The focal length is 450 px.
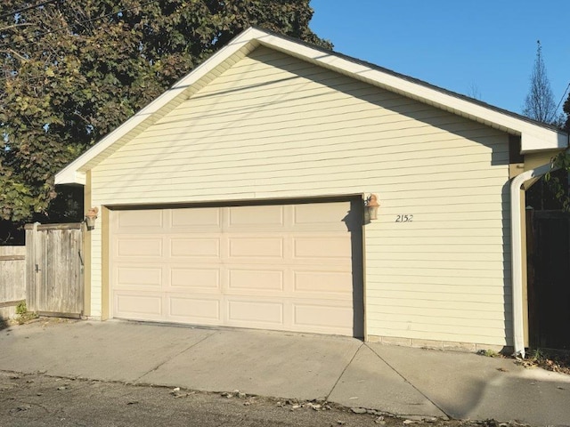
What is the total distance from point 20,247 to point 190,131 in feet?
14.1

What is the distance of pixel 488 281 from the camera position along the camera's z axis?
20.0ft

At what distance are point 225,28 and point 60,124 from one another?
5023 millimetres

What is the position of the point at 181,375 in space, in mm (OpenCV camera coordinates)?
(-1284, 2011, 5605)

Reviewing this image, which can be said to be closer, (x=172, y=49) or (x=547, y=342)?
(x=547, y=342)

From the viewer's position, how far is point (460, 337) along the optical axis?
620 cm

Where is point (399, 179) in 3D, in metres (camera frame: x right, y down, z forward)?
(1.67, -0.50, 6.61)

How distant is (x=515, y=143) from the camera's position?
5.99 m

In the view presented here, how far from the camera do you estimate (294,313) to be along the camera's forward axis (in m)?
7.35

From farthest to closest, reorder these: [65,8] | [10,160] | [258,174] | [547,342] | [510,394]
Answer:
[65,8] > [10,160] > [258,174] > [547,342] > [510,394]

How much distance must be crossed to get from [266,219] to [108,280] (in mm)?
3469

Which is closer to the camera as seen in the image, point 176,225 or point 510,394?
point 510,394

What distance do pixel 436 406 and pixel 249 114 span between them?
5196 mm

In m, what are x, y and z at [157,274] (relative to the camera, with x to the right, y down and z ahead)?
(-2.38, 1.13, 8.42)

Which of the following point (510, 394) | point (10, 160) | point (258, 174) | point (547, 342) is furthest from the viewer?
point (10, 160)

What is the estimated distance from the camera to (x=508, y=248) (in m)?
6.00

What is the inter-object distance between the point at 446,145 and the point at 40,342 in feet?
22.9

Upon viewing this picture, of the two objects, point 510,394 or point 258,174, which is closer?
point 510,394

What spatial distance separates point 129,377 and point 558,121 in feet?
64.5

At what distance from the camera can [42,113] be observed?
9758mm

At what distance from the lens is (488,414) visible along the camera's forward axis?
434cm

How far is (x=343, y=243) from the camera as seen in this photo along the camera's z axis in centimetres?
712

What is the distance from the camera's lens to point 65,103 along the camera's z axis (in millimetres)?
10367
